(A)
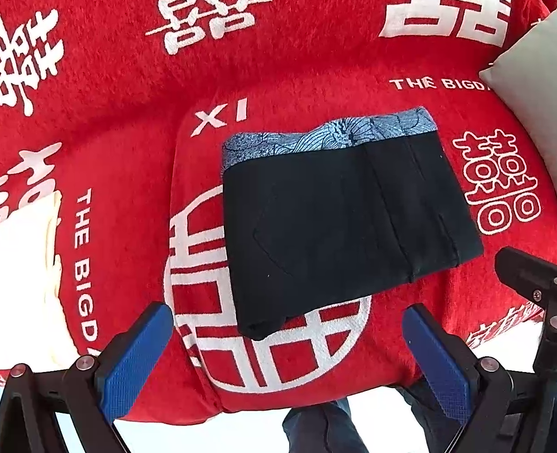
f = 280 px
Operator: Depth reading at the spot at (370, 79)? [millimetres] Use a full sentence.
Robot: The spot at (370, 79) sits 391mm from the camera.
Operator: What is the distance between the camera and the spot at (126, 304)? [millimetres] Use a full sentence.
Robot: The camera sees the spot at (126, 304) at a depth of 329mm.
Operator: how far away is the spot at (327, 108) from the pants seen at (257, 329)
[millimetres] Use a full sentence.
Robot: The distance from the pants seen at (257, 329) to the spot at (327, 108) is 316mm.
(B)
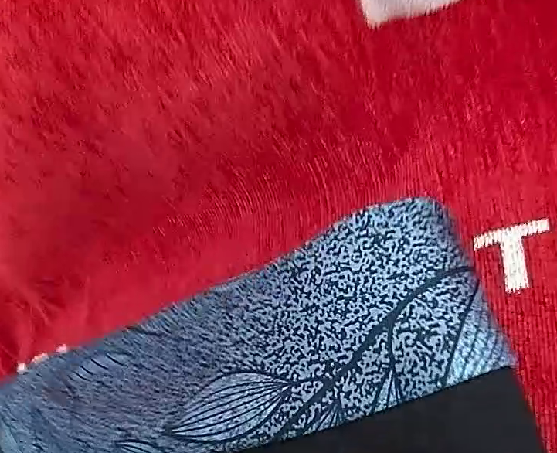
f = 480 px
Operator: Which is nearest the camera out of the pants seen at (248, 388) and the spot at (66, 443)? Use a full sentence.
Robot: Of the pants seen at (248, 388) and the spot at (66, 443), the lower depth value goes to the pants seen at (248, 388).
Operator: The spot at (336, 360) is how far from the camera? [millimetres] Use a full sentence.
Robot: In this image, the depth of the spot at (336, 360) is roughly 134mm.
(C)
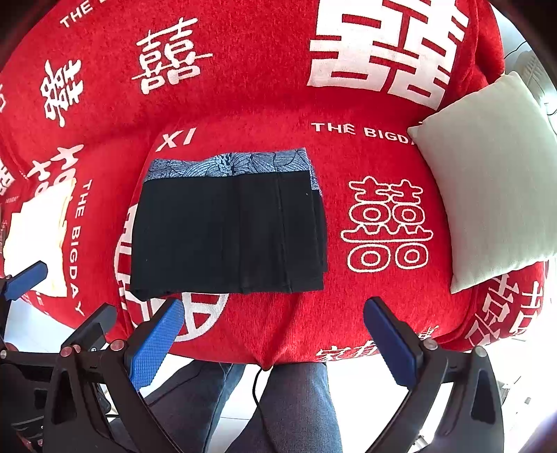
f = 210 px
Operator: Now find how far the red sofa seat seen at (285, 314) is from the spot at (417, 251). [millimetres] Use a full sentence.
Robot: As the crow flies, the spot at (417, 251) to the red sofa seat seen at (285, 314) is 246mm.
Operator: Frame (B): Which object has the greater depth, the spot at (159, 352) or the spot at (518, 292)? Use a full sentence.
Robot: Out of the spot at (159, 352) and the spot at (518, 292), the one further from the camera is the spot at (159, 352).
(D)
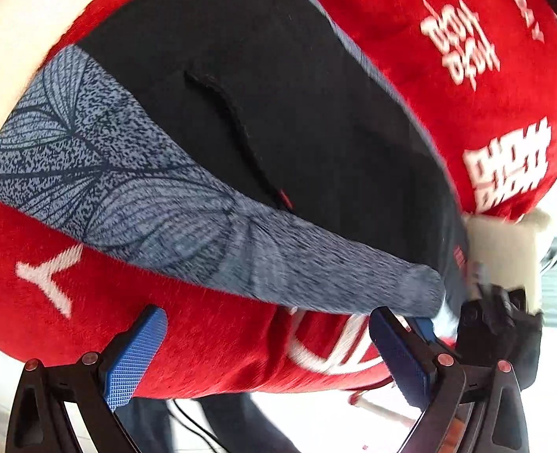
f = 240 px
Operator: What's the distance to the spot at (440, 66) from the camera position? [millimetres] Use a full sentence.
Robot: The depth at the spot at (440, 66) is 256mm.
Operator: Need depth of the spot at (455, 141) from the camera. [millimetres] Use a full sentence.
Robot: The picture puts the spot at (455, 141) at a depth of 372mm.
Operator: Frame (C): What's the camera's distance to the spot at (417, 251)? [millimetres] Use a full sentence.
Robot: The picture puts the spot at (417, 251) at a depth of 305mm.
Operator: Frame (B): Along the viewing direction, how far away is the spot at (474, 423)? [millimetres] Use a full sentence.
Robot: Measured from the camera, the spot at (474, 423) is 106mm away.
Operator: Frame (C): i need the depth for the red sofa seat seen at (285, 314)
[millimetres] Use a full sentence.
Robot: The depth at the red sofa seat seen at (285, 314) is 297mm.
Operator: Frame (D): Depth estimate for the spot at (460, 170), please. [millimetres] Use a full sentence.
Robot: By my estimate, the spot at (460, 170) is 431mm from the camera.
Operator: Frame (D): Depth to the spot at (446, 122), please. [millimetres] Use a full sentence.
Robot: The camera sees the spot at (446, 122) at a depth of 344mm.
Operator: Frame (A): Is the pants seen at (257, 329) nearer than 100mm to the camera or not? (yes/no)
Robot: No.
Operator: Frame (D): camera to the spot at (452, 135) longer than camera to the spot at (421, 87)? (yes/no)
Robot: Yes.
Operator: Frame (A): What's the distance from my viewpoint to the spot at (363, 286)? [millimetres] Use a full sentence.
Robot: The camera's distance to the spot at (363, 286) comes out to 247mm.
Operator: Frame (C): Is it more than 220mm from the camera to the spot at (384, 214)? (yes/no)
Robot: Yes.
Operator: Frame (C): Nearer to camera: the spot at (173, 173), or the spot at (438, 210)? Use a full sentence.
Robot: Of the spot at (173, 173) and the spot at (438, 210), the one in front from the camera's view is the spot at (173, 173).
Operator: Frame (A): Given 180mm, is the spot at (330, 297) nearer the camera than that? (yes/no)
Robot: No.
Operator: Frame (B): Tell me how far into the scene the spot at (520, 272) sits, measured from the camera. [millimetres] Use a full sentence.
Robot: The spot at (520, 272) is at a depth of 132mm.
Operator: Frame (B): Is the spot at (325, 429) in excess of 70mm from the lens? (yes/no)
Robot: Yes.
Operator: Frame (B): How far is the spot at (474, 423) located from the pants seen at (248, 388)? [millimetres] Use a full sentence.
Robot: The Euclidean distance from the spot at (474, 423) to the pants seen at (248, 388) measures 73mm.
